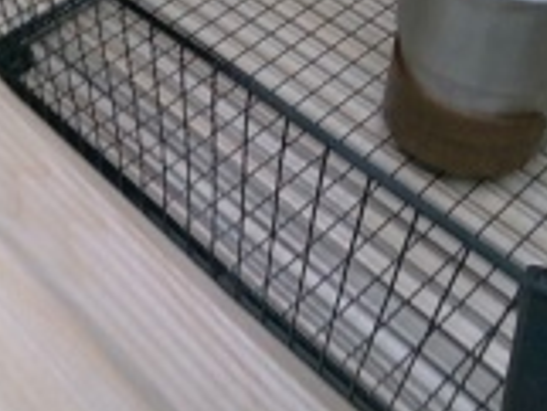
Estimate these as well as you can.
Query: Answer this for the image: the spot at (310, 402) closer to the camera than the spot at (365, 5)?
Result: yes
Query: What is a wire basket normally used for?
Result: It is used for holding, storing or carrying things.
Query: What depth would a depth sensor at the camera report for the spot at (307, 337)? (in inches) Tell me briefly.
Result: Roughly 10.1 in.
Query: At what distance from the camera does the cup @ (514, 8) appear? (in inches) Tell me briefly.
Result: Approximately 9.1 in.
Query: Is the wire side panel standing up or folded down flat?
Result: It is standing up.
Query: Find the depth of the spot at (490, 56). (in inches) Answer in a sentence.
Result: That's 9.7 in.
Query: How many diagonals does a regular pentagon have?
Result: Five
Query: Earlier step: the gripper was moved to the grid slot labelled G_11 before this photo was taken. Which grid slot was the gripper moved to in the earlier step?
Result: G_11
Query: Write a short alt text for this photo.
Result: A blurry close-up of a dark wire mesh container on a pale wooden surface, with a grey and brown object at the upper right.
